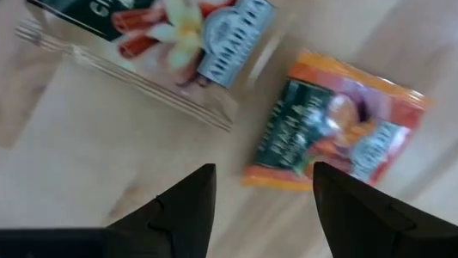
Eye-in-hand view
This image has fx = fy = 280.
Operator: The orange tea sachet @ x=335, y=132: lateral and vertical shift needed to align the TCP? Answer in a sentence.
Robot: Move the gripper 3.2cm right and 1.1cm up.
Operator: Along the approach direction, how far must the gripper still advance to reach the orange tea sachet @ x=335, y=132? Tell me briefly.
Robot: 2.1cm ahead.
